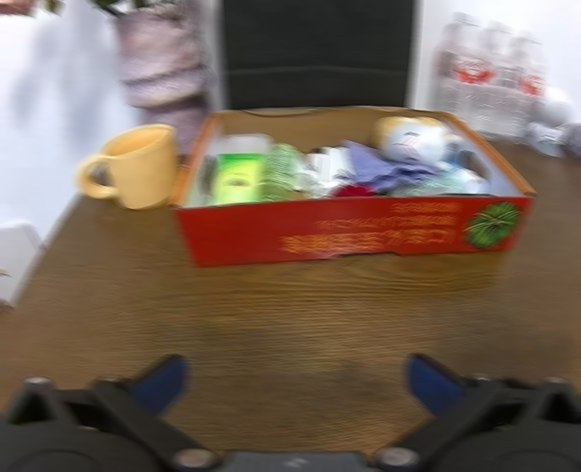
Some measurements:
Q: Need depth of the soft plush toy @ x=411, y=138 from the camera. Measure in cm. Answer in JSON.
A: {"estimate_cm": 34.4}
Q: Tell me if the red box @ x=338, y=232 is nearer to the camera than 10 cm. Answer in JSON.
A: {"estimate": false}
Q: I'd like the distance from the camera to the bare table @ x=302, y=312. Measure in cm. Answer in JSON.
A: {"estimate_cm": 27.2}
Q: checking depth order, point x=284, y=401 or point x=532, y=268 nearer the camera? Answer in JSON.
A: {"estimate": "point x=284, y=401"}
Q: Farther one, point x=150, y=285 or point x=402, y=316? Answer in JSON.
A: {"estimate": "point x=150, y=285"}
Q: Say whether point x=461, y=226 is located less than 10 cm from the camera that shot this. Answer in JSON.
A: {"estimate": false}
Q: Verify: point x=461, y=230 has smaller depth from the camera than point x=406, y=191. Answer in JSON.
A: {"estimate": true}
